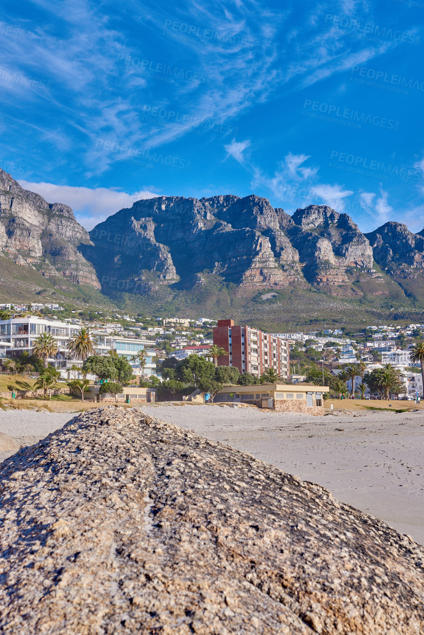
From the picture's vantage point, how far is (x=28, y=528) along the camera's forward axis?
285 cm

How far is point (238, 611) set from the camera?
2.26m

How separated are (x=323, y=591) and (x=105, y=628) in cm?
124

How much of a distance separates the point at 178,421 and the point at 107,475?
35.5 metres

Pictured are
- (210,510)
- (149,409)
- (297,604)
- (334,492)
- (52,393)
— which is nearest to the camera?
(297,604)

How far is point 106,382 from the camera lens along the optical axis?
66211 millimetres

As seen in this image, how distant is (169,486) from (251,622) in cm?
133

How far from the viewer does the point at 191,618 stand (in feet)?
7.09

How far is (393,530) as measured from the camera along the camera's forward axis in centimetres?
385

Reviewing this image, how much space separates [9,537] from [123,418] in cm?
222

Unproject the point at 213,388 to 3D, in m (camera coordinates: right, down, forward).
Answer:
(0.20, 12.08, 74.45)

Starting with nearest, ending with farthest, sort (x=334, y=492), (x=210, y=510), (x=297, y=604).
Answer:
(x=297, y=604)
(x=210, y=510)
(x=334, y=492)

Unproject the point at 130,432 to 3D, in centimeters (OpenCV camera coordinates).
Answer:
(-84, 120, 460)

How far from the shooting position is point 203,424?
37452 millimetres

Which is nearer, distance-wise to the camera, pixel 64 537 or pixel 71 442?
pixel 64 537

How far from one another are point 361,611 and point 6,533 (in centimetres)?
221

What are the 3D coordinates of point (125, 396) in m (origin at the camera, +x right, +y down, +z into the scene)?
(-13.56, 12.59, 70.21)

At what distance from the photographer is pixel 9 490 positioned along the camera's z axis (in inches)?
138

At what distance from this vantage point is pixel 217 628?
2114mm

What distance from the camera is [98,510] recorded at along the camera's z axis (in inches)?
118

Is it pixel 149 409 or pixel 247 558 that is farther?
pixel 149 409

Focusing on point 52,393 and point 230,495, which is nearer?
point 230,495

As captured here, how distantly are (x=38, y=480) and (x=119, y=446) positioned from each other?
31.6 inches
